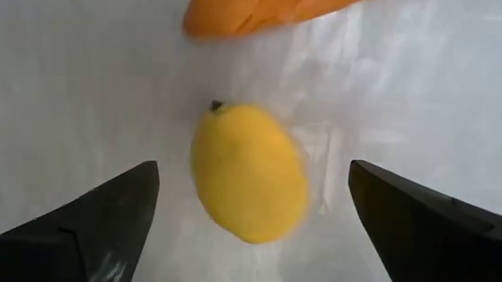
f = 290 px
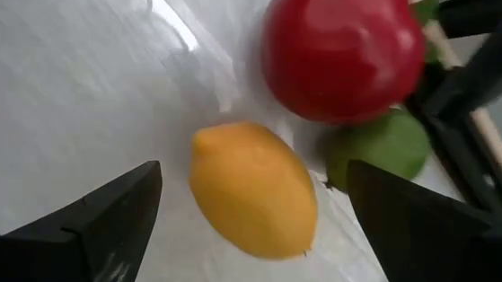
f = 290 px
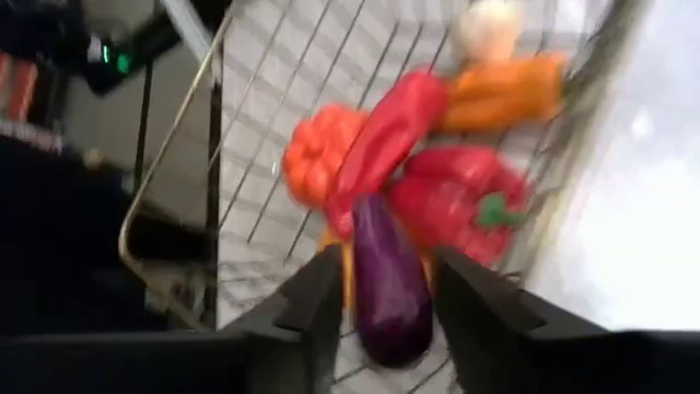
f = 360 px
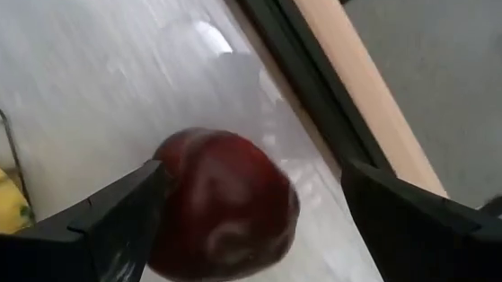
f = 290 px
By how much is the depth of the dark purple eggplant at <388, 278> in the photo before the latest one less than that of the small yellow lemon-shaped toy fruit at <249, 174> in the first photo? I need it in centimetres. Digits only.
2.4

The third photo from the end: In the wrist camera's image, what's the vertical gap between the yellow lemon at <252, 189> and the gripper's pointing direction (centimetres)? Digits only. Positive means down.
+1.5

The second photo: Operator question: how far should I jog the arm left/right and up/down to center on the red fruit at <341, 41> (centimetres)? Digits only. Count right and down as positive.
+3.5, -4.6

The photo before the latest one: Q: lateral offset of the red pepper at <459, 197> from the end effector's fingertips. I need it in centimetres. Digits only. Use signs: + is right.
+4.7

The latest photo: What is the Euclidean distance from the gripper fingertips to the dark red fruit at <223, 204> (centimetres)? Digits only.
1.6

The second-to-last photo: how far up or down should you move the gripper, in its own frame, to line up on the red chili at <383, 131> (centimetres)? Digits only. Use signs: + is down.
-1.7

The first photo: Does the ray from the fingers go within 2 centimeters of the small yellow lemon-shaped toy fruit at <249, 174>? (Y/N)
Y

